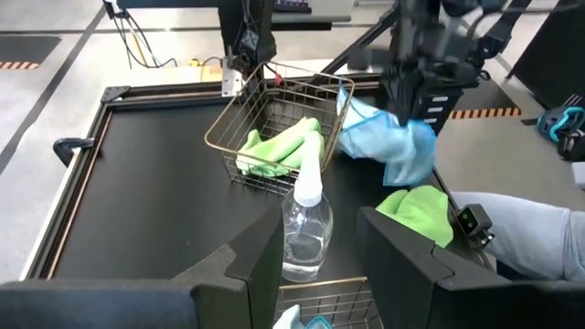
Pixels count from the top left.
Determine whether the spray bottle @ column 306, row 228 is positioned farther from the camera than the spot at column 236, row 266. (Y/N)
Y
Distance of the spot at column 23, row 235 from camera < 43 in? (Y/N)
N
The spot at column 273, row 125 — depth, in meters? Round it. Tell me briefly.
From the lens, the spot at column 273, row 125 is about 0.73 m away.
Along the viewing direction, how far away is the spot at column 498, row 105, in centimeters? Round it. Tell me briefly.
The estimated depth of the spot at column 498, row 105 from the camera is 221 cm.
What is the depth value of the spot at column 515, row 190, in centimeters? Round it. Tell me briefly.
In camera coordinates, the spot at column 515, row 190 has a depth of 169 cm.
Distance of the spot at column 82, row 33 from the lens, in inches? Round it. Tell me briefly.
Looking through the camera, the spot at column 82, row 33 is about 105 in away.
